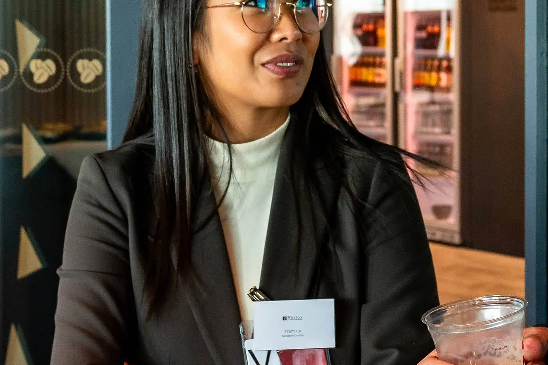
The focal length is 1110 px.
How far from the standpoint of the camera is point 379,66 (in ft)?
30.0

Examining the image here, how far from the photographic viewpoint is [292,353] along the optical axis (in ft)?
5.66

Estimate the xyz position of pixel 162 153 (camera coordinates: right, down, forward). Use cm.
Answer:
(-18, -5, 184)

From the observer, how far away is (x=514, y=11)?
7959 millimetres

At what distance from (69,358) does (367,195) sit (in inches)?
20.6

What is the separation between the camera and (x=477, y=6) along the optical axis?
8.24m

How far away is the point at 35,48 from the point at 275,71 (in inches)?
76.1

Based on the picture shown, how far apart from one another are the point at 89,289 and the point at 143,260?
0.09 m

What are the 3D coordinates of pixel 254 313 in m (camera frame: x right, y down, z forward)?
(-0.03, 0.20, 1.74)

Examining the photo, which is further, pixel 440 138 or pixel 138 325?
pixel 440 138

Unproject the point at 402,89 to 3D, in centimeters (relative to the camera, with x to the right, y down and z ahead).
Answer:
(104, -75, 893)

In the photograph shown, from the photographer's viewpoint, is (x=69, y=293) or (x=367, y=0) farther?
(x=367, y=0)

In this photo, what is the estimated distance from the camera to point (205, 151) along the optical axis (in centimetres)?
185

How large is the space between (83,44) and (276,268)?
200 cm

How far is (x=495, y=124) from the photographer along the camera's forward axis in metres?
8.19

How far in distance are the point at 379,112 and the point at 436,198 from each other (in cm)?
97

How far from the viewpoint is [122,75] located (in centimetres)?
332

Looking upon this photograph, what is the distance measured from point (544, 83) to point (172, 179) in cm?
93

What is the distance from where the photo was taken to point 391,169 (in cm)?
186

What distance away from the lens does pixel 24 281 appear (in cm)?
374
